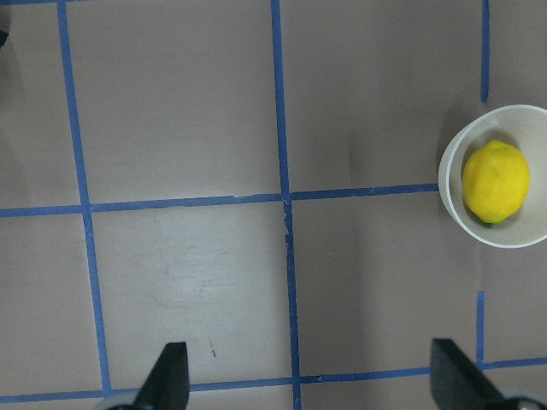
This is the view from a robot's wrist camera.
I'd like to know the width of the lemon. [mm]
79 mm.
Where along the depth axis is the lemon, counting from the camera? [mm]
425 mm.
